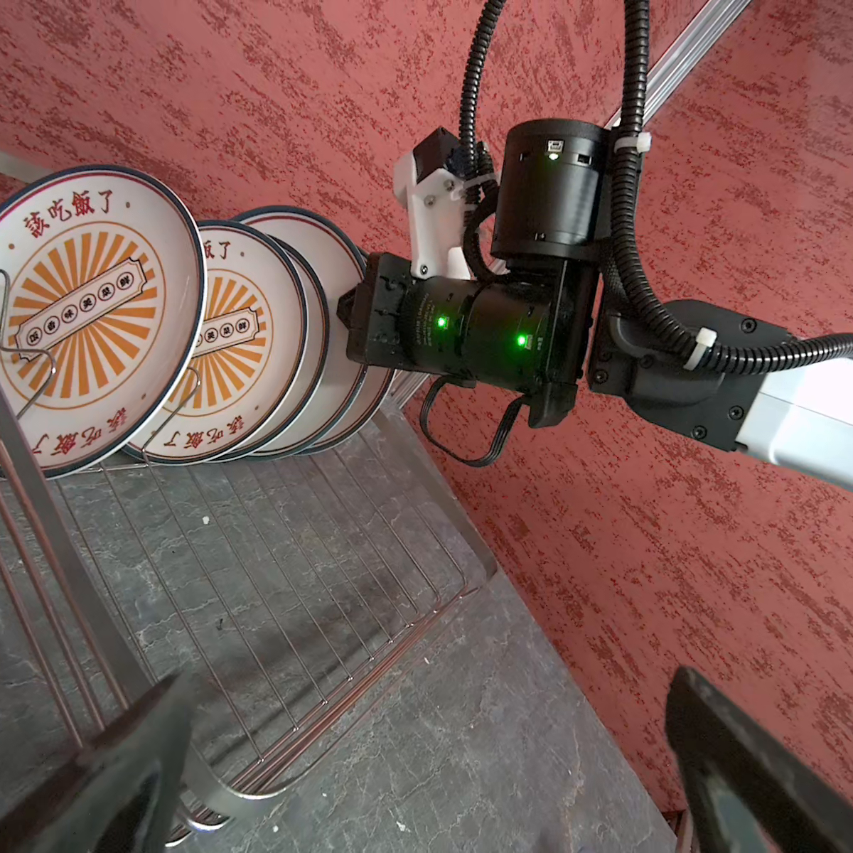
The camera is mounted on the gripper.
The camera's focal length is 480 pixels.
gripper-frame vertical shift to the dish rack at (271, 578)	down 19.0 cm
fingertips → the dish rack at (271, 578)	32.6 cm
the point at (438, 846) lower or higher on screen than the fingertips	lower
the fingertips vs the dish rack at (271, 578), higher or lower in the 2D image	lower
